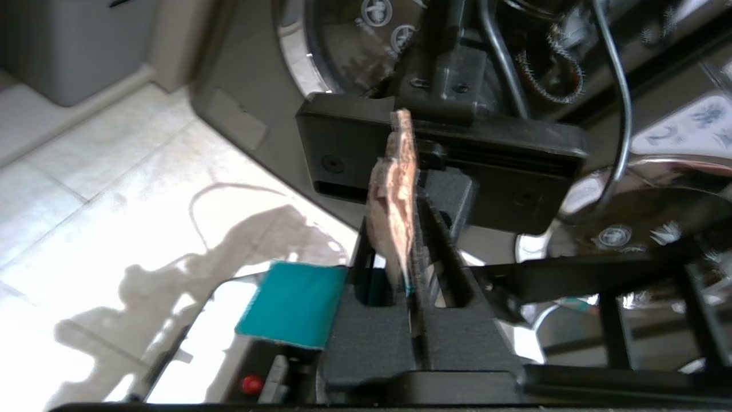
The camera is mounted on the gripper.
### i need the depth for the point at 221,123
97.1 cm from the camera.

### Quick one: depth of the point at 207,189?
96.1 cm, roughly.

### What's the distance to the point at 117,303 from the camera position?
Somewhere near 73.2 cm.

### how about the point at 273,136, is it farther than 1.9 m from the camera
Nope.

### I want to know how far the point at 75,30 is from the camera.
61.5 cm from the camera.

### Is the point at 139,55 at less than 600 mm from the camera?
Nope.

